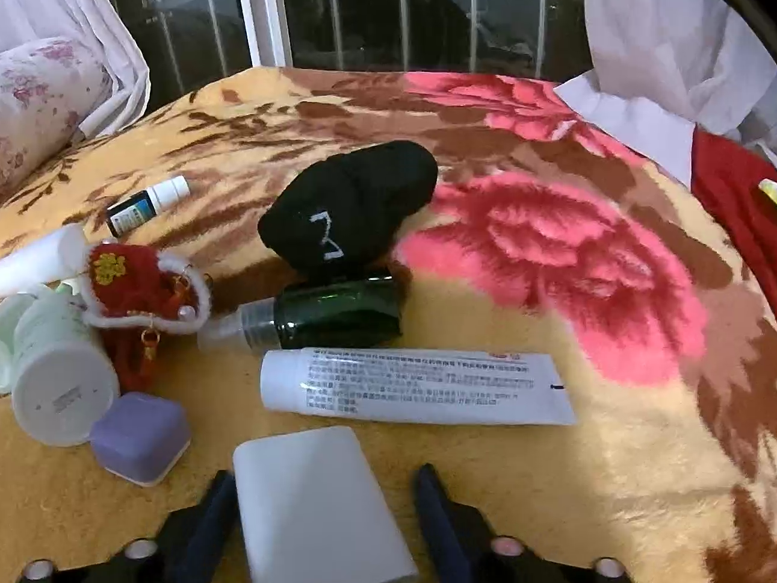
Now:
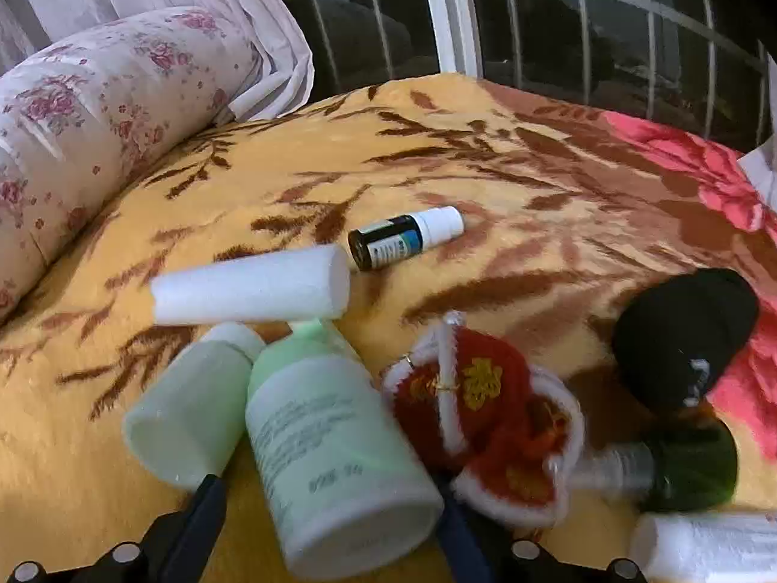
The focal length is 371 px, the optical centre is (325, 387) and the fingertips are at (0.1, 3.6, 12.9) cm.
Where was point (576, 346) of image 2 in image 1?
[253, 248]
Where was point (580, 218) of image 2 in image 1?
[312, 158]
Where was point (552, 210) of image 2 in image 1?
[288, 159]
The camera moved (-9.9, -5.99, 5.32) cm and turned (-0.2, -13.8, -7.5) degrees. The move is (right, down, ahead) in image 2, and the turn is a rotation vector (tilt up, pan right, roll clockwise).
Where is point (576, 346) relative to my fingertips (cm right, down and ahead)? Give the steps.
Match in image 1: (253, 248)
Lens distortion: too large to triangulate
Depth ≈ 14.2 cm
Right of the camera ≈ 11.6 cm
Down from the camera ≈ -1.9 cm
Offset = (right, down, depth) − fingertips = (11.6, -1.9, 14.2) − (0.1, 3.6, 12.9) = (11.5, -5.5, 1.3) cm
Would the fingertips close on that exact spot? no
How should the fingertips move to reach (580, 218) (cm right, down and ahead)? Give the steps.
Match in image 1: (312, 158)
Lens distortion: too large to triangulate
Depth ≈ 18.4 cm
Right of the camera ≈ 16.9 cm
Down from the camera ≈ -11.2 cm
Offset = (right, down, depth) − fingertips = (16.9, -11.2, 18.4) − (0.1, 3.6, 12.9) = (16.8, -14.8, 5.5) cm
Would the fingertips close on that exact spot? no
